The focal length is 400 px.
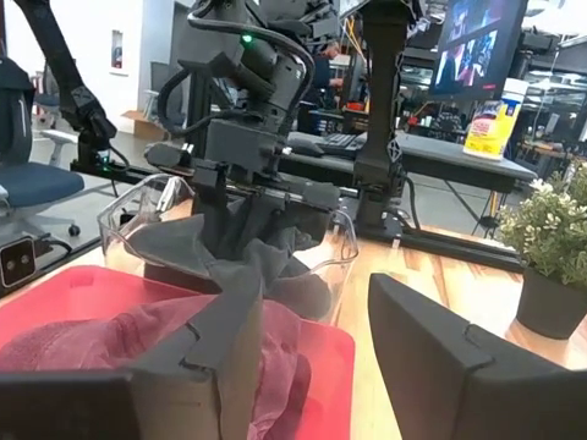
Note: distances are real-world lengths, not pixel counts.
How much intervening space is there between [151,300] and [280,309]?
4.67 inches

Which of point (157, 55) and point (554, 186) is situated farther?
point (157, 55)

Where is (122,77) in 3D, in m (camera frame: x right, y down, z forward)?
(-2.217, -1.848, 5.041)

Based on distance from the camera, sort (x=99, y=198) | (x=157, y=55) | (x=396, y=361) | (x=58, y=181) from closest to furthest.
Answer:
1. (x=396, y=361)
2. (x=58, y=181)
3. (x=99, y=198)
4. (x=157, y=55)

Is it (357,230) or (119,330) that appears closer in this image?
(119,330)

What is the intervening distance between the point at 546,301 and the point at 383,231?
0.30m

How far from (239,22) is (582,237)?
42.0 cm

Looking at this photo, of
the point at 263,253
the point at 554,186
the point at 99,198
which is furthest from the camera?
the point at 99,198

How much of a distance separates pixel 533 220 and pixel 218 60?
391mm

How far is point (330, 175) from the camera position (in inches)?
43.75

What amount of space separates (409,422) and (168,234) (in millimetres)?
320

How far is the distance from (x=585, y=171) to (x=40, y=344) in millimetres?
558

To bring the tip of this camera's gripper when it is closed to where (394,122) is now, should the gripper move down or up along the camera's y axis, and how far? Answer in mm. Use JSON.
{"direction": "up", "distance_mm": 182}

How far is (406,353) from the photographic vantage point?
0.08m

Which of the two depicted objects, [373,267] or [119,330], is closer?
[119,330]

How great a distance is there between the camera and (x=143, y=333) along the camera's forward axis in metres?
0.27

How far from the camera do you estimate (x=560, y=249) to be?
17.70 inches

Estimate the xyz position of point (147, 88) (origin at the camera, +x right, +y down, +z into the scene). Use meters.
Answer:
(-1.954, -1.753, 5.202)

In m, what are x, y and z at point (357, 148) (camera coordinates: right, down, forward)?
(0.189, -0.213, 1.186)

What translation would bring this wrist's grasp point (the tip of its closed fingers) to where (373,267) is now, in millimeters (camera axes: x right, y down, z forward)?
(121, 57, 532)

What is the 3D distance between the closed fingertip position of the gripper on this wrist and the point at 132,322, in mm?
210

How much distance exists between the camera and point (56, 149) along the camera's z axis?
2.35 m

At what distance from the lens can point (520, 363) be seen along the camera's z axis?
62mm

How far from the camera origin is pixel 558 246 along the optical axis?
45.0cm

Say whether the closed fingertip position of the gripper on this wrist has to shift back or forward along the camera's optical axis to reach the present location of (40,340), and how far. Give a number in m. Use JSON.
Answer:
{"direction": "forward", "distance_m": 0.164}

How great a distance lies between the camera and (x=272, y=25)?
1.202 ft

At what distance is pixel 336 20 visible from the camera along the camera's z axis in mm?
379
